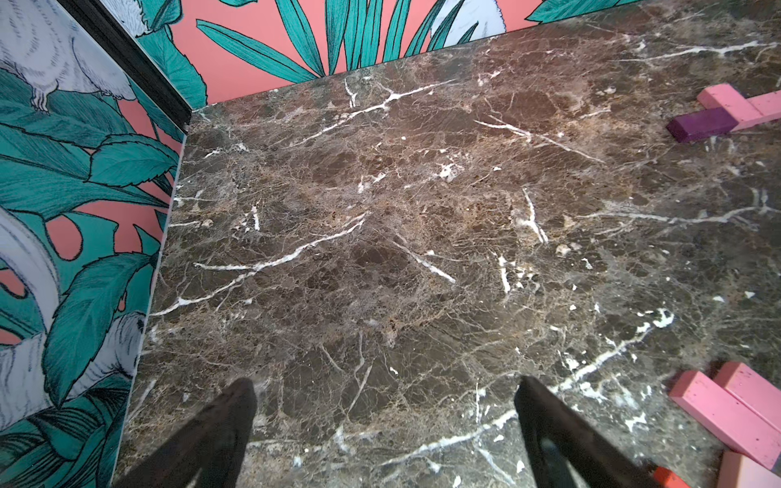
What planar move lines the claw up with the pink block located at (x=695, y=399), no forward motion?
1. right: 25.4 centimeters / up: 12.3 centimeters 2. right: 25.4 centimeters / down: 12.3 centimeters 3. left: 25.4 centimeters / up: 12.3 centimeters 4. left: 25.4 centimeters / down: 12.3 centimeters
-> 2.
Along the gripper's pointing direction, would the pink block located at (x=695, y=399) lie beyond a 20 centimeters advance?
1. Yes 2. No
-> 2.
